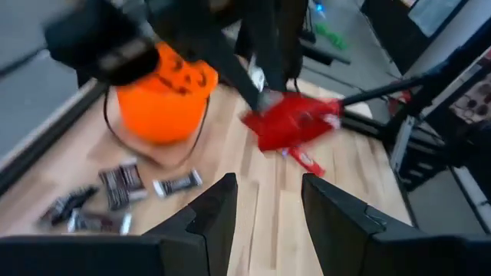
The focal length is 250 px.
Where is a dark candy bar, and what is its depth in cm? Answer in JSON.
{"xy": [167, 187], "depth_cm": 42.1}
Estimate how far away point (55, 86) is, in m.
1.591
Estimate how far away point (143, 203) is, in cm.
39.3
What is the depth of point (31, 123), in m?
1.365
